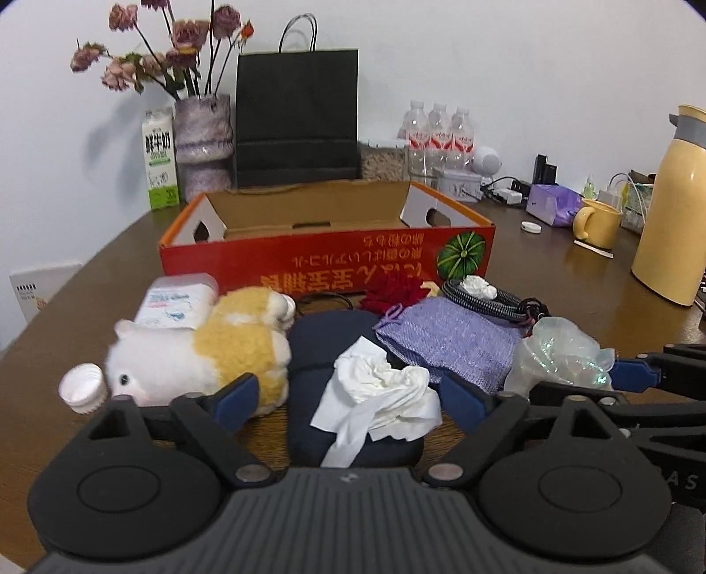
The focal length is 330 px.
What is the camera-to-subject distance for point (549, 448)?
6.0cm

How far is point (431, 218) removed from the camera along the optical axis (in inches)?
18.15

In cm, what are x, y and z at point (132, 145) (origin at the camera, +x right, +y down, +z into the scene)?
(-57.8, -39.5, 66.4)

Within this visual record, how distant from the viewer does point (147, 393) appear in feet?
0.516

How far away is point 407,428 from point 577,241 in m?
0.608

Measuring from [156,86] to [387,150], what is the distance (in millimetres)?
615

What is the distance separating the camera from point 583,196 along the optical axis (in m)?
0.821

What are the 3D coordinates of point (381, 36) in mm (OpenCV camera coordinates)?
(75, -638, 628)

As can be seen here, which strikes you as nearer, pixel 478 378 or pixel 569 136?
pixel 478 378

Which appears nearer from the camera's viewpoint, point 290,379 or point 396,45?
point 290,379

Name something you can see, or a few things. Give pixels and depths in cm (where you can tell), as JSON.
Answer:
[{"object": "braided cable", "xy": [471, 300]}, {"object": "wipes pack", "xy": [176, 300], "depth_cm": 23.7}, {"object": "open red cardboard box", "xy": [326, 261], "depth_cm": 30.1}, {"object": "purple drawstring bag", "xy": [449, 340], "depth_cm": 23.1}, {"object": "white bottle cap", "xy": [81, 387], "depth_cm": 18.0}, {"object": "dark blue pouch", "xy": [326, 340], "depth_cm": 22.8}]

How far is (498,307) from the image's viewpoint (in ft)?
0.877

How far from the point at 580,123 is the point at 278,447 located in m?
1.190

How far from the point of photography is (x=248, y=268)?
0.286 m

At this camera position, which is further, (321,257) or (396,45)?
(396,45)

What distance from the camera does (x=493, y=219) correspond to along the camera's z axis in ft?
2.019

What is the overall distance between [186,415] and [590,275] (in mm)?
530

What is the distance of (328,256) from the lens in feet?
0.981
